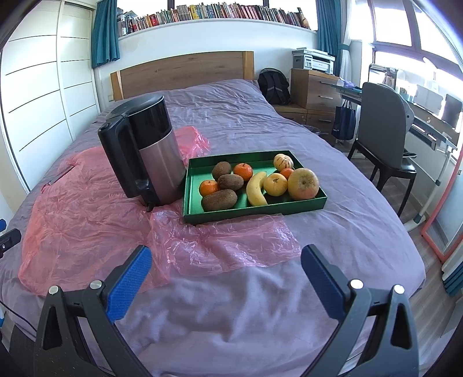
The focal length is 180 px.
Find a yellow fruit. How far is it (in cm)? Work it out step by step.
Position in the image: (275, 184)
Edges: (263, 184), (287, 184)
Apparent size = 287 − 263 = 24 px
Actual size ≈ 5.2 cm
Distance = focal length × actual size / apparent size = 180 × 5.2 / 24 = 39.0 cm
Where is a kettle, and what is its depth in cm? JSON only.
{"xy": [144, 151], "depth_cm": 30.4}
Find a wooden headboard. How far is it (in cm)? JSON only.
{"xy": [185, 72], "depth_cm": 146.1}
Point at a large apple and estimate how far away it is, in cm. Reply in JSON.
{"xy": [302, 184], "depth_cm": 33.5}
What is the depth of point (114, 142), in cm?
22.7
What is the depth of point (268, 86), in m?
1.50
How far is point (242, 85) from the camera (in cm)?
137.9
